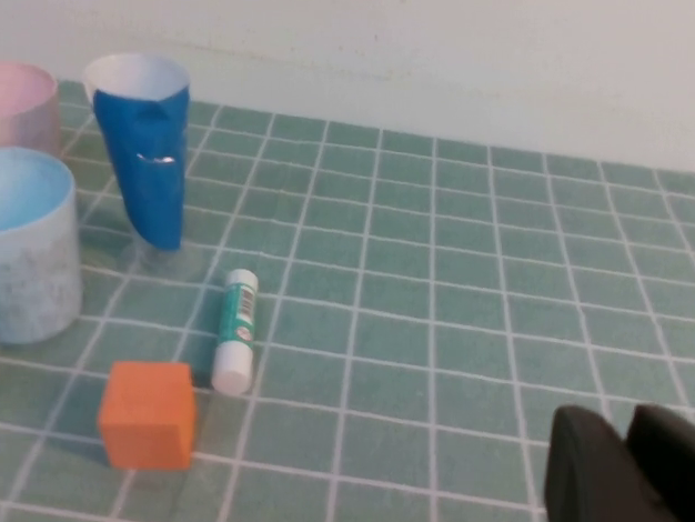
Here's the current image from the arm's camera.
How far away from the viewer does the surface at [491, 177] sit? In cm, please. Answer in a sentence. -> It's roughly 53.3cm from the lens.
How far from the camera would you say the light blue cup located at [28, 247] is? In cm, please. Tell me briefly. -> 30.4cm, roughly.
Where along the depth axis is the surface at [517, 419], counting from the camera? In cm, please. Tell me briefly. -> Roughly 35.3cm.
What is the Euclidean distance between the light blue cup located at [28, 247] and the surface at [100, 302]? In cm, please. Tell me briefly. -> Approximately 8.3cm.
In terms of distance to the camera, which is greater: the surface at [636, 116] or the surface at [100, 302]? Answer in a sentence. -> The surface at [636, 116] is more distant.
